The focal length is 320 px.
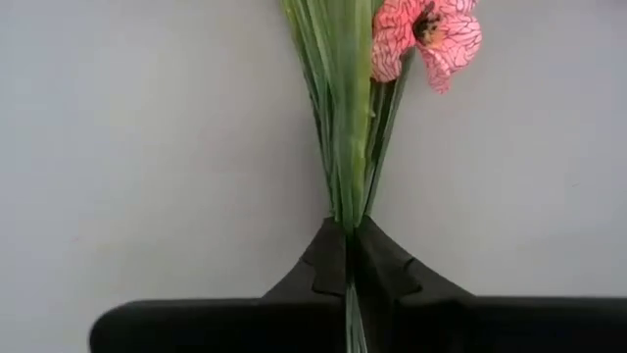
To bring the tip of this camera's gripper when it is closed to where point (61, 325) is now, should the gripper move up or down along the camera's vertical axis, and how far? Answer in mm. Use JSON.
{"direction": "down", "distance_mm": 27}

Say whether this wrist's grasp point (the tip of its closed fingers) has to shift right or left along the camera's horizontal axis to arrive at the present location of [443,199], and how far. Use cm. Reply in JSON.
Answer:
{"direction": "right", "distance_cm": 3.2}

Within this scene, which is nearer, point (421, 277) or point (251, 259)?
point (421, 277)

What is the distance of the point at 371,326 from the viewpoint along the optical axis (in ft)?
0.25

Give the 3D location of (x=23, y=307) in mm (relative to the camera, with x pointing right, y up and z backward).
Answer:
(-89, -39, -95)

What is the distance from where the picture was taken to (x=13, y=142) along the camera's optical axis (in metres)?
0.09

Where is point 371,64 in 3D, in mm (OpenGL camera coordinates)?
(16, 35, -97)

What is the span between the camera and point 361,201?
0.10m

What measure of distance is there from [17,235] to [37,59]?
0.172ft

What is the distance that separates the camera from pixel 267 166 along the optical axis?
0.333 ft

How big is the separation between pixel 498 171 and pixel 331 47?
71 millimetres

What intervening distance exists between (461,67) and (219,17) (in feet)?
0.25

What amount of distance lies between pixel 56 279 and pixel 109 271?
0.050 ft

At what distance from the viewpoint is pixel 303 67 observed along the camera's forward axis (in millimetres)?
101

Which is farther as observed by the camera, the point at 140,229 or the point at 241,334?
the point at 140,229

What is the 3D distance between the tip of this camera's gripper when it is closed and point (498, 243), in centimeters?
5.4

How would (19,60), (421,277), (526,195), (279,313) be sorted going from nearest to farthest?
(279,313) < (421,277) < (19,60) < (526,195)

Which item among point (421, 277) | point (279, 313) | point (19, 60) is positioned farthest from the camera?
point (19, 60)

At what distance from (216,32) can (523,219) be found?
121 mm

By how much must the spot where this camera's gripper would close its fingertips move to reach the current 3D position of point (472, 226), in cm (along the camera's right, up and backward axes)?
(4.3, 0.2, -0.1)

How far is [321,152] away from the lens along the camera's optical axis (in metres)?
0.10

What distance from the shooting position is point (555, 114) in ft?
0.36

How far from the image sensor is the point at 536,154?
11.1 cm

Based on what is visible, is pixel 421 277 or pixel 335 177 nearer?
pixel 421 277

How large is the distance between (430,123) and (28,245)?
0.13 metres

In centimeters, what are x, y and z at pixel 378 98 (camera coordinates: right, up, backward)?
(2.0, 2.6, -10.3)

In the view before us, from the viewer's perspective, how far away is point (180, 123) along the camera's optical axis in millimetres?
97
